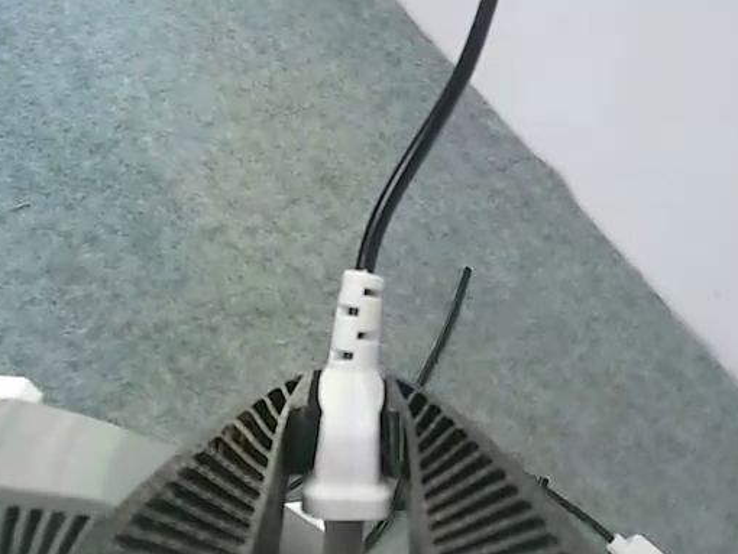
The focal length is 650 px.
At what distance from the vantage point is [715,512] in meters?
0.421

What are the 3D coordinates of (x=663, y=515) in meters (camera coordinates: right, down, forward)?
(0.187, 0.151, 0.410)

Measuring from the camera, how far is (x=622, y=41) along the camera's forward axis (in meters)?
0.478

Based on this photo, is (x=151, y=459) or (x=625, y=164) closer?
(x=151, y=459)

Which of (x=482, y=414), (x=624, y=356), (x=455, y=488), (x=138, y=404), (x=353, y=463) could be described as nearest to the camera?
(x=455, y=488)

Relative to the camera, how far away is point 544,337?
0.465m

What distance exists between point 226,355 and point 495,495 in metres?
0.323

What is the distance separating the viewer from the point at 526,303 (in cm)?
47.9

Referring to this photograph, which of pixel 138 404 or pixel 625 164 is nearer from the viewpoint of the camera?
pixel 138 404

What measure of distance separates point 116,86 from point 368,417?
459mm

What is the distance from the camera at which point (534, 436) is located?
0.420 metres

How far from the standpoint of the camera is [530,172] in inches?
22.05

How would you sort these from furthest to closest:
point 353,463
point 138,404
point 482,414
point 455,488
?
point 482,414, point 138,404, point 353,463, point 455,488

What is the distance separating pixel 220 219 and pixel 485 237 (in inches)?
7.88

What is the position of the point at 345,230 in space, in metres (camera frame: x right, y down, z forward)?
(-0.017, -0.034, 0.476)

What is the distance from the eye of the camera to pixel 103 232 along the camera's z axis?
0.428 meters

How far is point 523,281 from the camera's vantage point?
490mm

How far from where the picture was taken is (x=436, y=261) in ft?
1.578

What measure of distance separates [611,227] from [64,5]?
0.481 meters

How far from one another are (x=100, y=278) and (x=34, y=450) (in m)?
0.325

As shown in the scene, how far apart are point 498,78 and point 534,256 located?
7.18 inches

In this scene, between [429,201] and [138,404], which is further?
[429,201]

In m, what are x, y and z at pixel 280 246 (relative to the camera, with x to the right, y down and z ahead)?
(-0.062, -0.021, 0.455)
